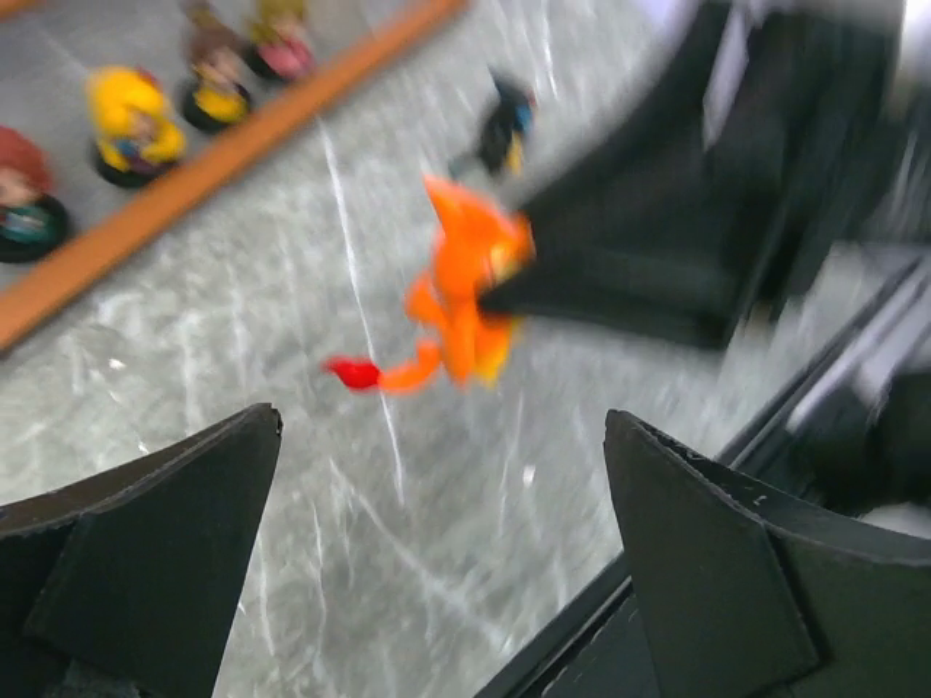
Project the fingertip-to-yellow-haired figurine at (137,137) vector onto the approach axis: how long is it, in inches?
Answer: 7.9
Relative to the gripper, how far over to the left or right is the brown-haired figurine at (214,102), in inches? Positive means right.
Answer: -6.0
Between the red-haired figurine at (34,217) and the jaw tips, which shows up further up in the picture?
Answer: the red-haired figurine at (34,217)
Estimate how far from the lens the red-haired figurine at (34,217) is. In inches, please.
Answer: 11.2
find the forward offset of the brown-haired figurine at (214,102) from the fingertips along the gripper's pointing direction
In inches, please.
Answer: 10.2
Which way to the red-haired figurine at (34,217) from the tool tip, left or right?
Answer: left
